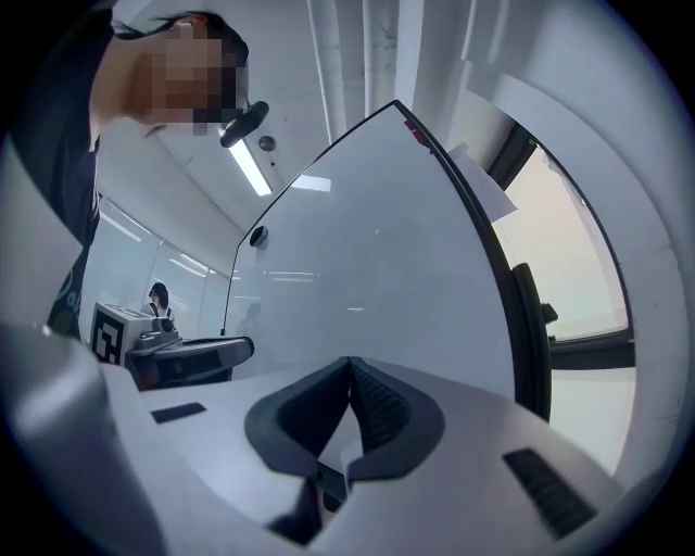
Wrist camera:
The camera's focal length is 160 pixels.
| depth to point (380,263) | 255 millimeters |
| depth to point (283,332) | 384 millimeters |
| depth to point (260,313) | 505 millimeters |
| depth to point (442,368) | 163 millimeters |
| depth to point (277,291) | 454 millimeters |
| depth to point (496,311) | 141 millimeters |
